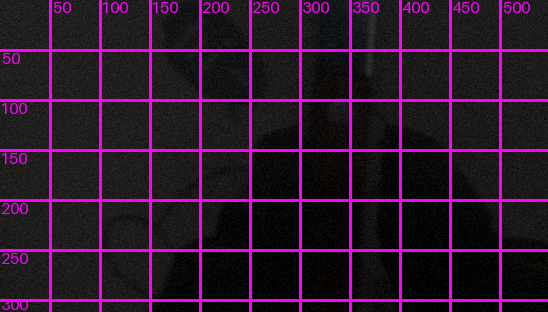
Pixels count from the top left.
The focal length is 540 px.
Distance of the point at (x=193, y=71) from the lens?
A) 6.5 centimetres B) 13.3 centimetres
B
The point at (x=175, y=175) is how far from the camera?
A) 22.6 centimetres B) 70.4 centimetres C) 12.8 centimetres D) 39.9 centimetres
C
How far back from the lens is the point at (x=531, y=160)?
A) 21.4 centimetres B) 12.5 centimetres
B
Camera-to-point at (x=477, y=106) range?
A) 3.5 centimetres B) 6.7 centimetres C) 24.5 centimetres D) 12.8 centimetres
D
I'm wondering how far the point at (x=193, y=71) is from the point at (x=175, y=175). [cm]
2.6 centimetres
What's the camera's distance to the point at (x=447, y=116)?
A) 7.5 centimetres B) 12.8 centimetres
B
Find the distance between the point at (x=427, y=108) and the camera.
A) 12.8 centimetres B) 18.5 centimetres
A
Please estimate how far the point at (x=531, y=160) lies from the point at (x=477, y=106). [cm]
1.8 centimetres
